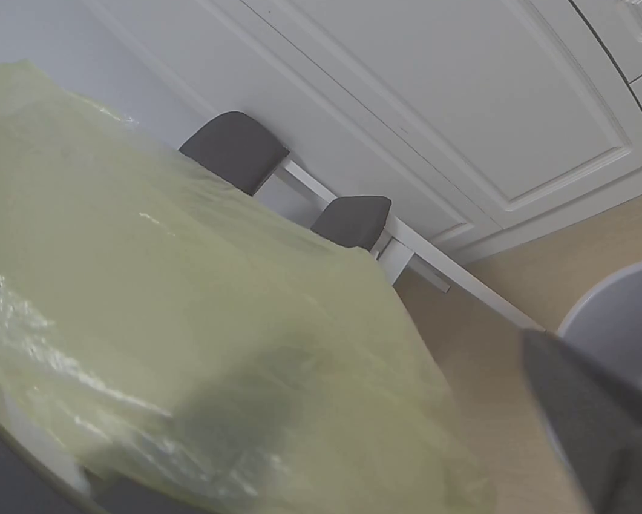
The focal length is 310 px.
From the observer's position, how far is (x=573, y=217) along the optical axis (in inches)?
21.40

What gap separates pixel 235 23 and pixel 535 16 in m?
0.56

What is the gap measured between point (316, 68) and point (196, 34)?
0.32 metres

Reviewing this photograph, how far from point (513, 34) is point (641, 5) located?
0.20 meters

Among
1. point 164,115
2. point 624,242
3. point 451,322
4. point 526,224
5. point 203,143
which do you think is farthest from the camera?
point 164,115

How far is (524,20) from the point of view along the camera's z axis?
0.29 m

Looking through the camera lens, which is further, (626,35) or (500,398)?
(500,398)

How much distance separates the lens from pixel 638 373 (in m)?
0.30

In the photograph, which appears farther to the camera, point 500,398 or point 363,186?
point 363,186

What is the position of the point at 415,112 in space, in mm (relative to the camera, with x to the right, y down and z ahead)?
(169, -263, 517)

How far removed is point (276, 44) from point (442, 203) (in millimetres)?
503

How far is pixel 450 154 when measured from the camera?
55.7 cm

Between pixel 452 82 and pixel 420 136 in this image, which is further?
pixel 420 136

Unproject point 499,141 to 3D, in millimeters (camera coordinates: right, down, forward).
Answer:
(322, -202, 480)

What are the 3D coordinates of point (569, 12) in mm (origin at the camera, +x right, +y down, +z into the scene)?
(323, -322, 246)

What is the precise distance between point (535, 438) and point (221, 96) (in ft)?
3.21

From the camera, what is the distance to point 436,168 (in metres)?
0.60

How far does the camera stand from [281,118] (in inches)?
27.21

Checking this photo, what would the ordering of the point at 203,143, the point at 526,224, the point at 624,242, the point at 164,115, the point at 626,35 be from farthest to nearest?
the point at 164,115
the point at 203,143
the point at 526,224
the point at 624,242
the point at 626,35

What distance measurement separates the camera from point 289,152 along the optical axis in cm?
77.2

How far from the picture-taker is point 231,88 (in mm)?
685

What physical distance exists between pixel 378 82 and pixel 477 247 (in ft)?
1.69

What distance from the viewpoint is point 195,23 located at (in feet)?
1.88
